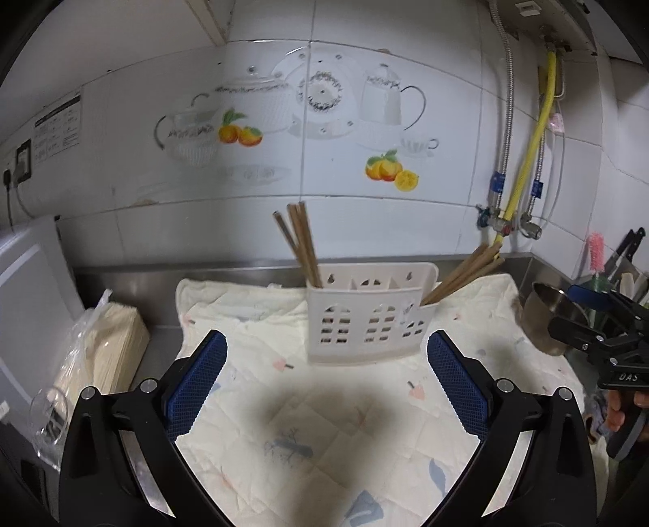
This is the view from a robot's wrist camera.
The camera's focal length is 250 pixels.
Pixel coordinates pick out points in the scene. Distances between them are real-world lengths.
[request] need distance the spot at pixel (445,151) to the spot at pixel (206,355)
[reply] About 45.7 cm.
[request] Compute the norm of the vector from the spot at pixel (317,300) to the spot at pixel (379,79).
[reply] About 34.1 cm.
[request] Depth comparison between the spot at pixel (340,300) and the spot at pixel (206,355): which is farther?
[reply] The spot at pixel (340,300).
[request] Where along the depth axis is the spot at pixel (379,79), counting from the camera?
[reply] About 30.5 cm.
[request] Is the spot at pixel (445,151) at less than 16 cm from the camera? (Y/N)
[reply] N.
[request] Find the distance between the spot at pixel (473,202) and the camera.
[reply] About 44.0 cm.
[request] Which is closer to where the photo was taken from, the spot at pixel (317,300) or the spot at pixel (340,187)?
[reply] The spot at pixel (317,300).
